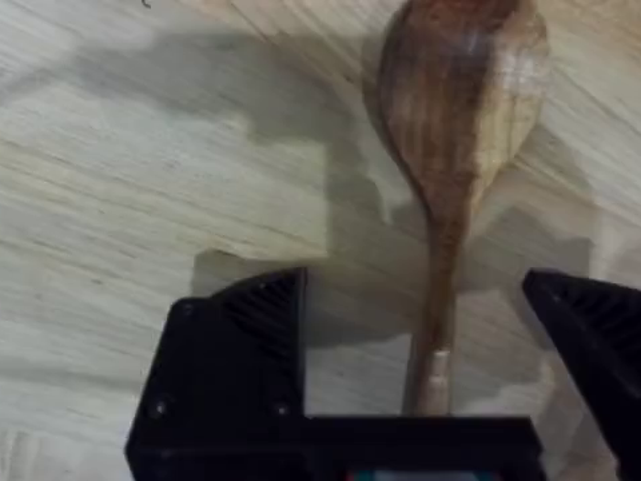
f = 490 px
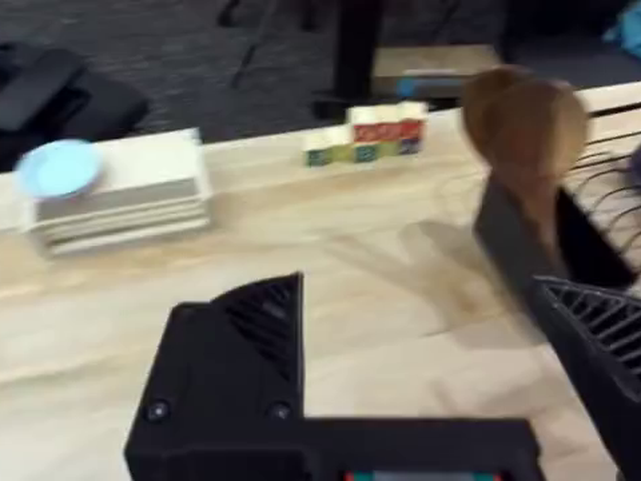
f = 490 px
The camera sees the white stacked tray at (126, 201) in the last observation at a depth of 51 centimeters.
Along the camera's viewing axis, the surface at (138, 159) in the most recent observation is 53 centimeters out.
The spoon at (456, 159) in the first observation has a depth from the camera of 20 centimeters.
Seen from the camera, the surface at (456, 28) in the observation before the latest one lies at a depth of 19 centimeters.
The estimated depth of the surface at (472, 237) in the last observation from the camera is 56 centimeters.
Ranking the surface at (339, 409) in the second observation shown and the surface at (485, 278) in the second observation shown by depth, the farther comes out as the surface at (485, 278) in the second observation shown.
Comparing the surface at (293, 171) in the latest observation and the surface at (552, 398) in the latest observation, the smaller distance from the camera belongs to the surface at (552, 398) in the latest observation.
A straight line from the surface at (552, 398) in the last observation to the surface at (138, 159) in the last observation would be 49 centimeters long.
